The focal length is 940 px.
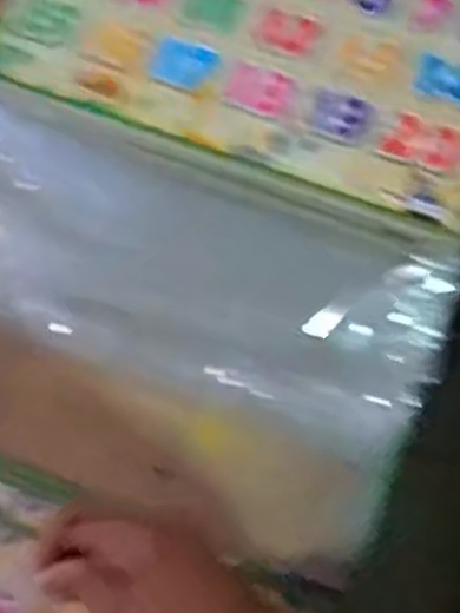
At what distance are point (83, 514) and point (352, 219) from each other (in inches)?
8.21

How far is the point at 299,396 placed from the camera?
0.618 m

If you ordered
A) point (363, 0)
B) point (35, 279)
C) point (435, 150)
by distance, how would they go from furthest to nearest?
point (35, 279) → point (363, 0) → point (435, 150)

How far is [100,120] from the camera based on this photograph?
53.2 cm

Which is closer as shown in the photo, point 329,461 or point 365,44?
point 365,44

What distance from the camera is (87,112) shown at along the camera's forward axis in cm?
53.2

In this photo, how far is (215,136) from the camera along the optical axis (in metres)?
0.514

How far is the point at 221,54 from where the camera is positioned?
54.7cm

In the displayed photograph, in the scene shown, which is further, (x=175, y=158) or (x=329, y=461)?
(x=329, y=461)

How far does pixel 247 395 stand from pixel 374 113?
212 millimetres

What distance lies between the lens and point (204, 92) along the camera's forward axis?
534mm

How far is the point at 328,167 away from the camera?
50.4cm

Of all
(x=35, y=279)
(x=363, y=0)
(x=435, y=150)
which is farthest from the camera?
(x=35, y=279)

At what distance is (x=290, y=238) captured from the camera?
21.34 inches

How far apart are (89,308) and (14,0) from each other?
0.212m

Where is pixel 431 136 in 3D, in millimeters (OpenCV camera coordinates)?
(112, -95, 523)

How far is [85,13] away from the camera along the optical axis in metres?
0.557

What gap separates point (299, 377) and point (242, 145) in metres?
0.171

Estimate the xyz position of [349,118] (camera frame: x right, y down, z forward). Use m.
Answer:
(0.067, -0.106, 0.525)

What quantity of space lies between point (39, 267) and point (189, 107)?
6.85 inches

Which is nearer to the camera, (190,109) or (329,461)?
(190,109)

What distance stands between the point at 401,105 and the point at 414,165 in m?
0.047

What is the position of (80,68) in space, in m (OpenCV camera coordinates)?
(-0.087, -0.138, 0.535)
